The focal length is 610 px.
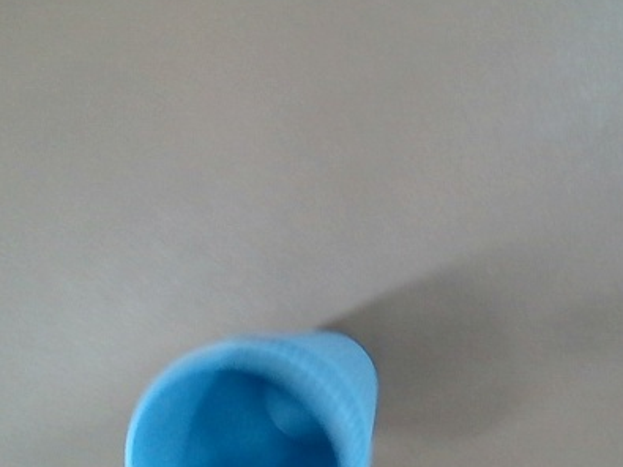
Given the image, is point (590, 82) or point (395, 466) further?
point (395, 466)

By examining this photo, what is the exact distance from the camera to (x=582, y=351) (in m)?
0.286

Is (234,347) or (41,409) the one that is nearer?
(234,347)

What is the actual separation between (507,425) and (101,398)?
22.9cm

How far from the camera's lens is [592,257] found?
0.283 metres

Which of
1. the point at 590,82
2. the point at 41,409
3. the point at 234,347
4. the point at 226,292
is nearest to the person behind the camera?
the point at 234,347

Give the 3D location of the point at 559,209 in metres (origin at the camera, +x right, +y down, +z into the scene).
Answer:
(0.120, -0.012, 0.287)

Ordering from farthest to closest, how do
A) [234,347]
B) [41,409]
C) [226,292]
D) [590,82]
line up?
[41,409], [226,292], [590,82], [234,347]

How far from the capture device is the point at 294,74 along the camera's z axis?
0.318 meters

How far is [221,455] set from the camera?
0.804 ft

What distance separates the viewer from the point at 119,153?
1.136 feet

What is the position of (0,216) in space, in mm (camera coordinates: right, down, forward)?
(-177, -9, 368)

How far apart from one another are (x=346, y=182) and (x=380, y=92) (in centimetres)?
4.7

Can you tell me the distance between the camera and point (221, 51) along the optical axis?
32.7cm

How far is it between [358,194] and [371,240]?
2.4cm

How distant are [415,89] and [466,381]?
0.149 meters

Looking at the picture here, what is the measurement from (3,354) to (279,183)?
0.199 metres

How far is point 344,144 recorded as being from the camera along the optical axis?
12.33 inches

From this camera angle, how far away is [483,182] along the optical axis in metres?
0.296

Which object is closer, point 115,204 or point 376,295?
point 376,295

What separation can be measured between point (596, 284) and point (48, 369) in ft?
1.013

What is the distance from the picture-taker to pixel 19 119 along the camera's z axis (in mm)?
361

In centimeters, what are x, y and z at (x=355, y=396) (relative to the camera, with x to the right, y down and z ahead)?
(1.9, 6.9, 25.2)
